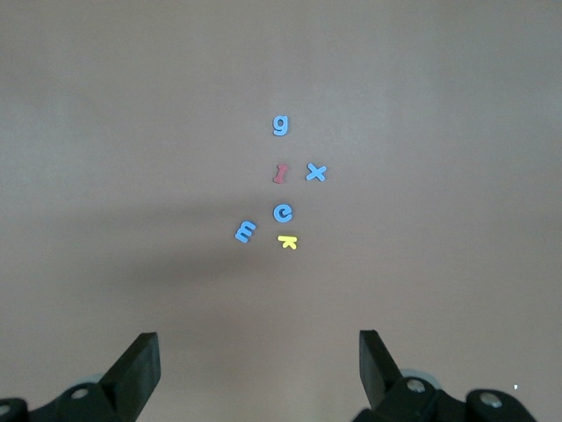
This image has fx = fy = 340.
* **lens-to-spot at x=220, y=316 distance:** 623 millimeters
* **real distance the spot at x=220, y=316 to the spot at x=274, y=196:** 241 millimeters
* **estimated depth of the spot at x=64, y=396:** 101 millimeters
* **distance between the spot at x=179, y=262 and the spot at x=347, y=83:** 422 millimeters
